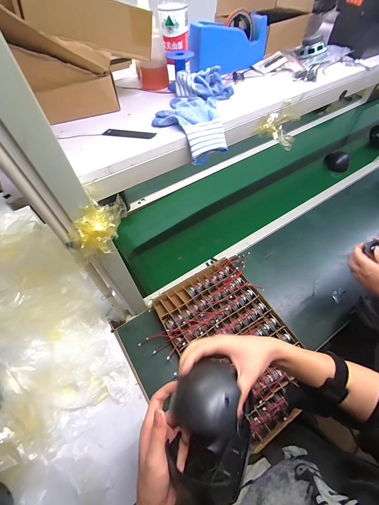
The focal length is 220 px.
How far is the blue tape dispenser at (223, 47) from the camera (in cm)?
55.8
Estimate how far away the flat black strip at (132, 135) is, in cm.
41.5
